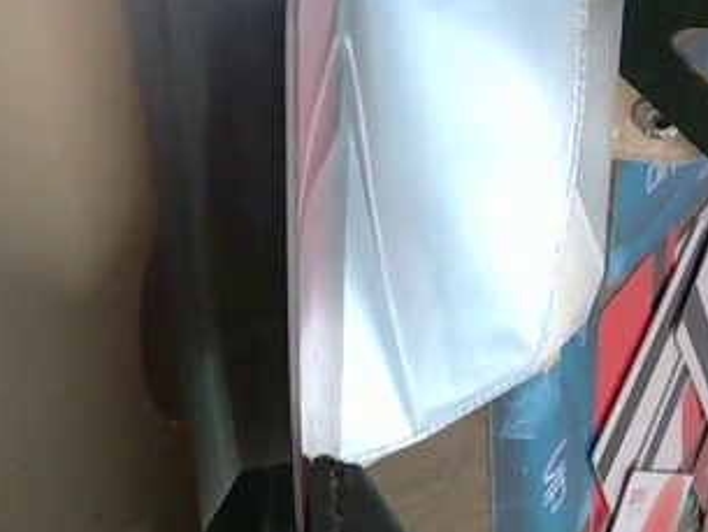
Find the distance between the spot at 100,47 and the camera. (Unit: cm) I'd say 9.0 centimeters.
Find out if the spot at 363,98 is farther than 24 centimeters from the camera no
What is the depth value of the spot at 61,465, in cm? Estimated at 10.1 centimeters.
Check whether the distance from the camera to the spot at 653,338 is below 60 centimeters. yes
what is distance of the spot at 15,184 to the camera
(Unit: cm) 8.7 centimeters, roughly.
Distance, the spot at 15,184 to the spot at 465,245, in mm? About 73 millimeters apart.
